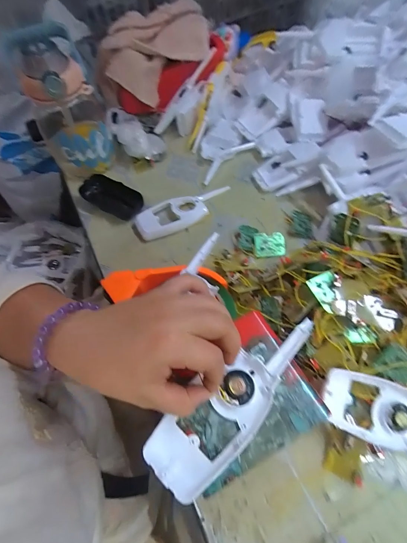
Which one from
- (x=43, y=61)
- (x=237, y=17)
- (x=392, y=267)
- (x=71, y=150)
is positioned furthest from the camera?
(x=237, y=17)

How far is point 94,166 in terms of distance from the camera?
0.506 m

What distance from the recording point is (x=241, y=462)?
0.705 ft

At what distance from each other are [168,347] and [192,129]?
48.1 cm

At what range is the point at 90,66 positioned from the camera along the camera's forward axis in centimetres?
69.6

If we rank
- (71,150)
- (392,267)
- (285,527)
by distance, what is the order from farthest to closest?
1. (71,150)
2. (392,267)
3. (285,527)

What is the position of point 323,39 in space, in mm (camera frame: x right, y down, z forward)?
(179, -343, 435)

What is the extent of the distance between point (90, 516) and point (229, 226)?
38.0 cm

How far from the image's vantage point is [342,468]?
279mm

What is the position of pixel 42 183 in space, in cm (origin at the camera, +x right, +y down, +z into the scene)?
(-39.4, -21.3, 71.0)

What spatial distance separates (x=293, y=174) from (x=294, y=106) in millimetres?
111

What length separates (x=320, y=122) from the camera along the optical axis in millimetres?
469

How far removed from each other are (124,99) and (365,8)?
0.448 meters

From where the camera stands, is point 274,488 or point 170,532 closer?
point 274,488

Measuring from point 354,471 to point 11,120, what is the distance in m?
0.837

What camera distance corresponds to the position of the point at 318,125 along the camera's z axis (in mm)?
468

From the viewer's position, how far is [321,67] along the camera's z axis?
1.477ft

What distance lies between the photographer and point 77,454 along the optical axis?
0.299 m

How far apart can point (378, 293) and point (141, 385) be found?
27.0 centimetres

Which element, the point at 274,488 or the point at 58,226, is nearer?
the point at 274,488

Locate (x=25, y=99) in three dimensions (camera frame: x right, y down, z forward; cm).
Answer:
(-35.1, -33.8, 57.7)

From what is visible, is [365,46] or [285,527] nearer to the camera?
[285,527]

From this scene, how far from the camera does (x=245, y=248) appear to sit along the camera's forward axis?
16.42 inches
